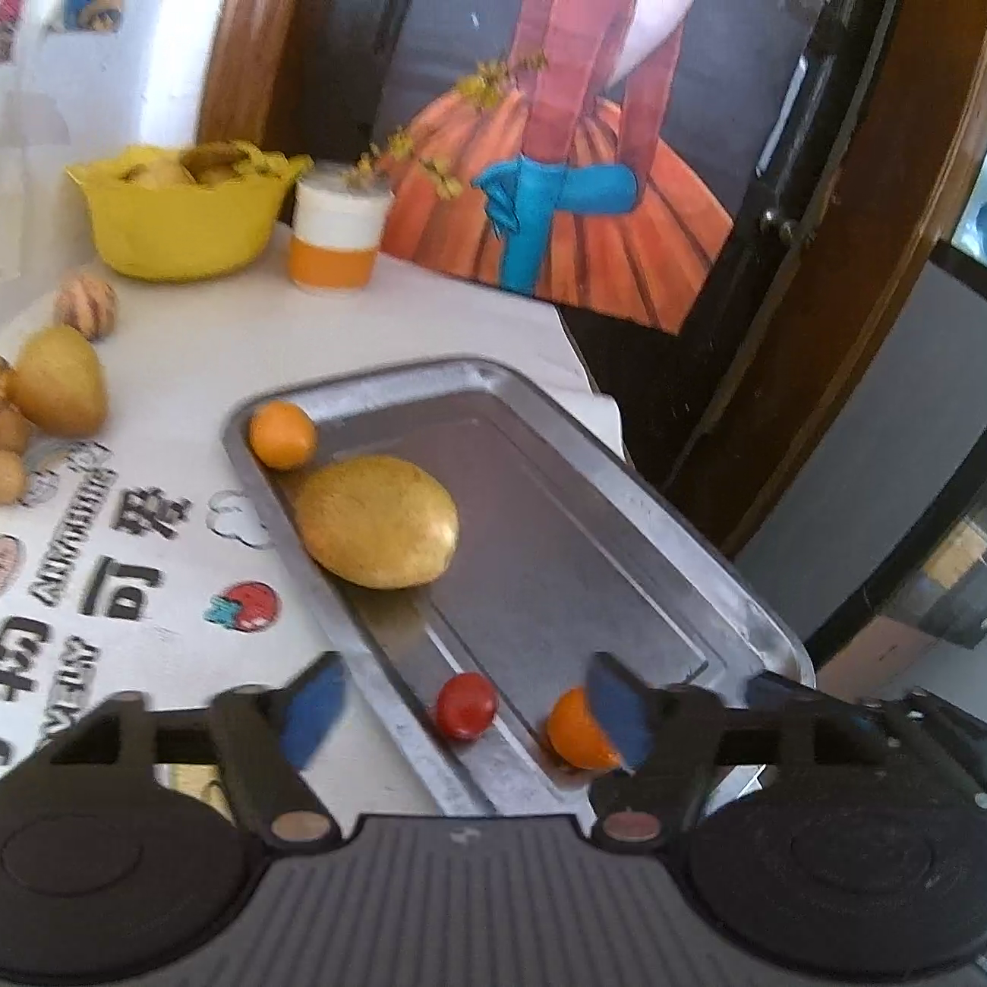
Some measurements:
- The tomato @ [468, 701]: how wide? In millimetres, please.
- I'd estimate 22 millimetres.
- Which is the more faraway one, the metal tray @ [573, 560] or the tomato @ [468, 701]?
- The metal tray is more distant.
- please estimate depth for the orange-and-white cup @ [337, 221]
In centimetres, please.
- It's 39.9 centimetres away.
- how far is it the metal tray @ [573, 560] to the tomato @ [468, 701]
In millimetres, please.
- I'd say 115 millimetres.
